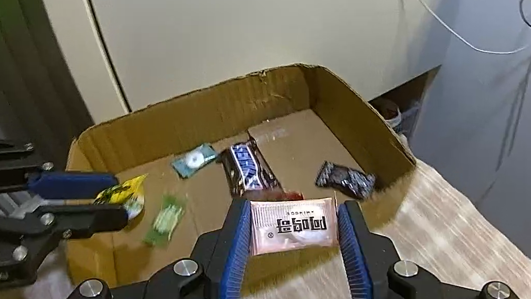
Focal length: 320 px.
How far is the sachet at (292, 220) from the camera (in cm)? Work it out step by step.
True size ~ 2.1 cm
Endpoints: (292, 200), (294, 249)
Size in pixels = sqrt((294 - 292)**2 + (249 - 200)**2) = 49 px
Distance = focal length * true size / size in pixels = 320 * 2.1 / 49 = 13.7 cm
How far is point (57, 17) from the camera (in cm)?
20.9
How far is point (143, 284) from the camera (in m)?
0.07
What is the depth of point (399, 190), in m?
0.22
